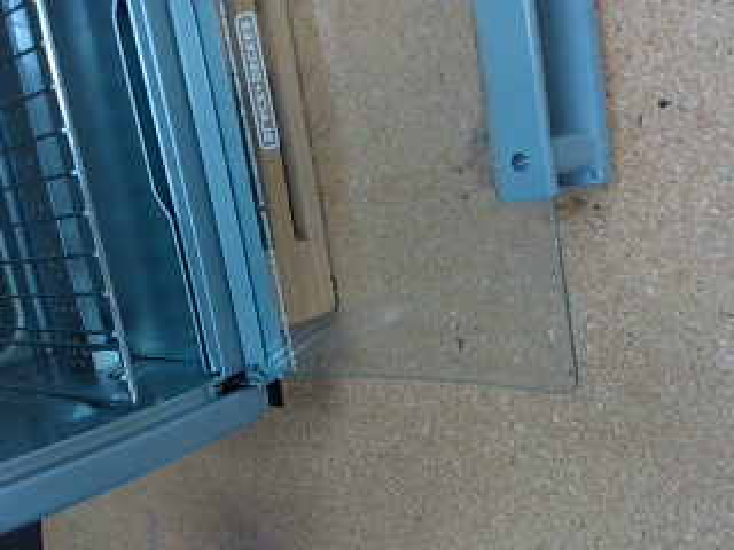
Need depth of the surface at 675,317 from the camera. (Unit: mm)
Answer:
292 mm.
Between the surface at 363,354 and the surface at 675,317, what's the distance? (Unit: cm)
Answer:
17.7 cm.
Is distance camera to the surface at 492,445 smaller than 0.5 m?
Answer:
Yes.
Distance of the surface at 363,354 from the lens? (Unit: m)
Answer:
0.406 m.
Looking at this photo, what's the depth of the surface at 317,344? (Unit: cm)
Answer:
42.7 cm.
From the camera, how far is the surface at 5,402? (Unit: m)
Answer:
0.376 m.
